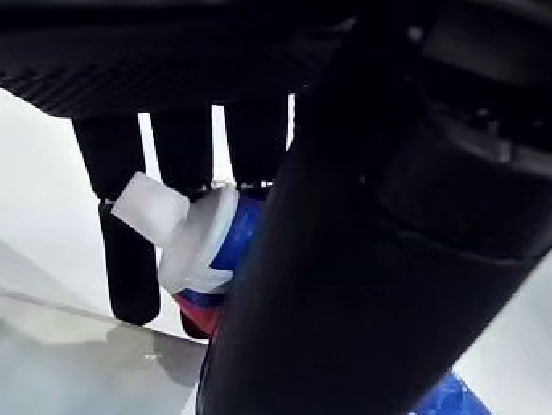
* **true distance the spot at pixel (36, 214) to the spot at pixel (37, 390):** 0.08 m
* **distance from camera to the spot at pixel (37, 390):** 0.14 m
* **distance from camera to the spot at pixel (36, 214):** 0.19 m
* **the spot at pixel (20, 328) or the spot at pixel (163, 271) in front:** The spot at pixel (163, 271)
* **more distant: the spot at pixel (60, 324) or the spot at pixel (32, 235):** The spot at pixel (32, 235)
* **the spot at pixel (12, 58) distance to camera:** 0.06 m
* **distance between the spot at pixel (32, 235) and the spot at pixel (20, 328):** 0.05 m
